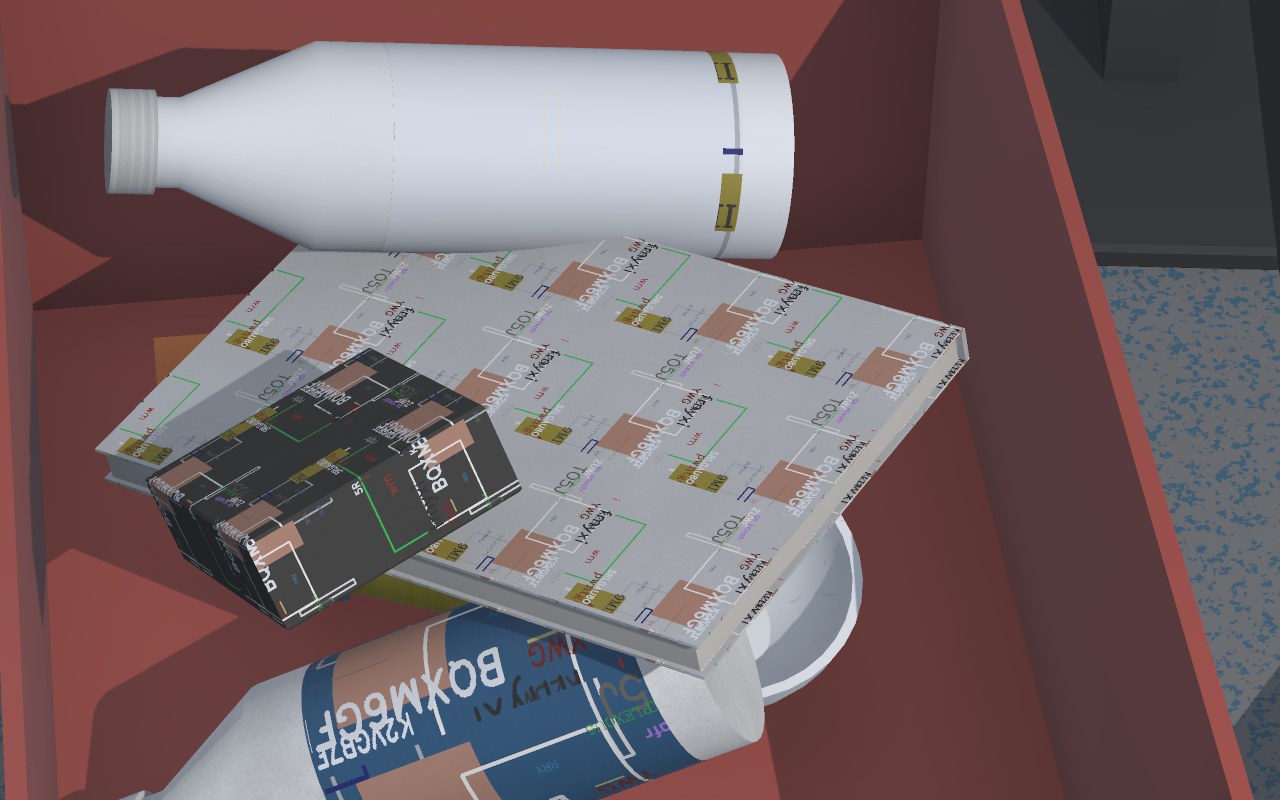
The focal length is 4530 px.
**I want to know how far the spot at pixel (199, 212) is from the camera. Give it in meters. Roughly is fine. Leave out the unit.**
1.4

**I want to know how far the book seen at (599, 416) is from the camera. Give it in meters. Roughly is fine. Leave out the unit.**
1.2

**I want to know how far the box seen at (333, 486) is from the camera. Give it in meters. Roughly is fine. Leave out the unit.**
1.2

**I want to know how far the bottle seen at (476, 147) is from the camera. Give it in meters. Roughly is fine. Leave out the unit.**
1.3

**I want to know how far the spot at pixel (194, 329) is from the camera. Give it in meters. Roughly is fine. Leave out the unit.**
1.4

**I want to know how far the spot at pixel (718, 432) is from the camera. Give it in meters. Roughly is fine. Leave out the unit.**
1.2

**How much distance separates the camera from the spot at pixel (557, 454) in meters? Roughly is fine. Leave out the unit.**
1.2

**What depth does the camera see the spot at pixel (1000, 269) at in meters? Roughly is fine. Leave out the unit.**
1.3

